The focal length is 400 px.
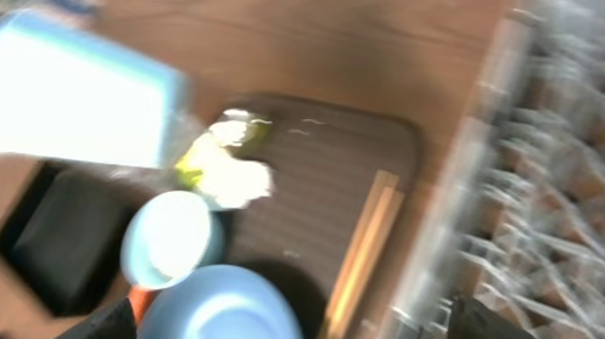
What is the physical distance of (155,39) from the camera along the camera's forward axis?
75.3cm

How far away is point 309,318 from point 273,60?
1.213 ft

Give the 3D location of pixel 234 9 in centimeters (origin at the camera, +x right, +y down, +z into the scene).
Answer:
(-11.7, -27.4, 68.4)

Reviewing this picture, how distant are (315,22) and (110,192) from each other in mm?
407

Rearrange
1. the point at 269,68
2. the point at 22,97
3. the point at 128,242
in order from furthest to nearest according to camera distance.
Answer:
the point at 269,68, the point at 128,242, the point at 22,97

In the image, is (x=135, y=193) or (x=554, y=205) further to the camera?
(x=135, y=193)

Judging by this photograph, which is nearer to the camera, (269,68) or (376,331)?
(376,331)

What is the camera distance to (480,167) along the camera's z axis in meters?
0.333

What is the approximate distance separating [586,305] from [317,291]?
22.8 cm

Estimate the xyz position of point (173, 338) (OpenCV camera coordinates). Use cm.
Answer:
(-14.5, 19.0, 43.1)

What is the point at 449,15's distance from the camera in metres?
0.486

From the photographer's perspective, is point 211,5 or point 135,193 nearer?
point 135,193

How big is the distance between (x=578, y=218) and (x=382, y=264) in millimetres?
170

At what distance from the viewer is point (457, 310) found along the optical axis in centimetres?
9.2

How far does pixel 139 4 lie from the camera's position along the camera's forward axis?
84.2cm

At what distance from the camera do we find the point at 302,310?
402mm

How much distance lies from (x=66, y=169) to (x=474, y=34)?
678 millimetres

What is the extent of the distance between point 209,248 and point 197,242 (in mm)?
33

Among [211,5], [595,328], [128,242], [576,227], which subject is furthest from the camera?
[211,5]

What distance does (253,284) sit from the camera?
0.397 metres

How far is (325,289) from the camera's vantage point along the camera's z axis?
0.400m

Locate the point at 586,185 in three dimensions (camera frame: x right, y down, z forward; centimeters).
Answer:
(24.3, 1.4, 34.0)

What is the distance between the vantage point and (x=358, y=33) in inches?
21.15
